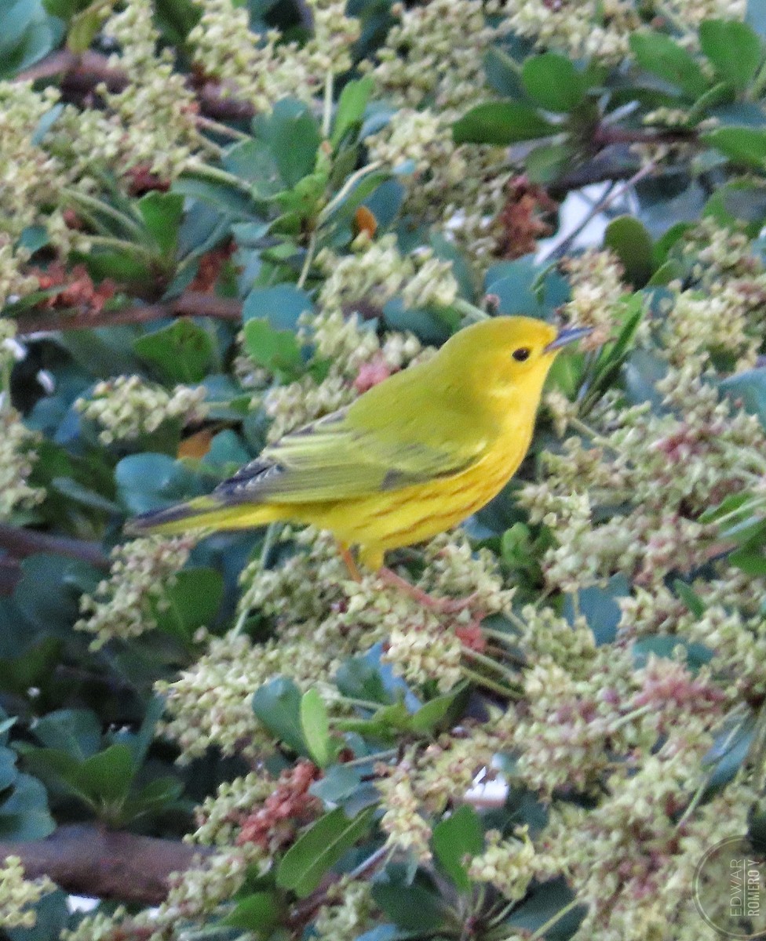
(1) Is pixel (742,514) less than 93 cm from the camera?
A. No B. Yes
Solution: B. Yes
(2) Tell me if pixel (235,711) is farther away than the yellow warbler.
A. Yes B. No
Solution: B. No
(3) How far away from the viewer does pixel (323,762) sit?
A. 120 cm B. 85 cm C. 61 cm D. 43 cm
Solution: D. 43 cm
(4) Compute the depth of pixel (389,522) in camera coordinates.
A. 17 cm B. 10 cm C. 29 cm D. 51 cm
Solution: D. 51 cm
